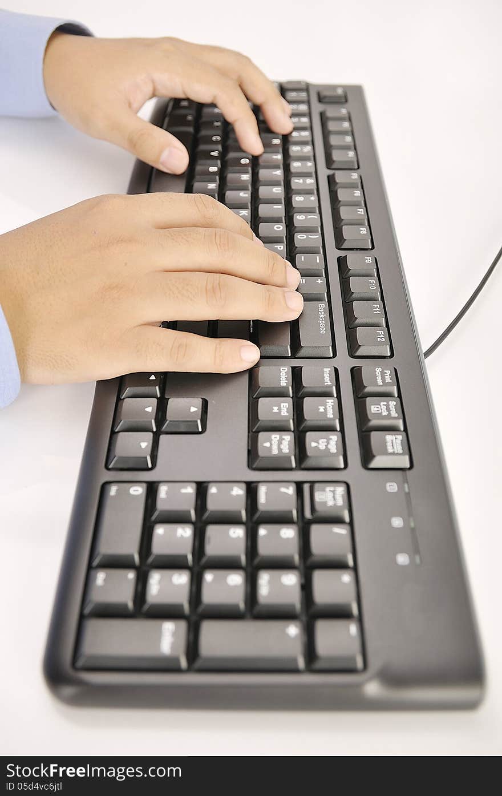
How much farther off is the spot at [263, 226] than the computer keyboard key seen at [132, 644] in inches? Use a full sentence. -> The range offset of the spot at [263, 226] beyond the computer keyboard key seen at [132, 644] is 5.8 inches.
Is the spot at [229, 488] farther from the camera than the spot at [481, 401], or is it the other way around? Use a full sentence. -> Of the spot at [229, 488] and the spot at [481, 401], the camera is farther from the spot at [481, 401].
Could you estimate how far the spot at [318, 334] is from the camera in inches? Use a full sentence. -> The photo places the spot at [318, 334] at a depth of 16.7 inches.
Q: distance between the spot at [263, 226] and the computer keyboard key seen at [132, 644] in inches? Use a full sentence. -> The actual distance between the spot at [263, 226] and the computer keyboard key seen at [132, 644] is close to 9.3 inches.
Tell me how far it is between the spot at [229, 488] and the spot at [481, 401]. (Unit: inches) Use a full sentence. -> The straight-line distance between the spot at [229, 488] and the spot at [481, 401] is 5.5 inches.
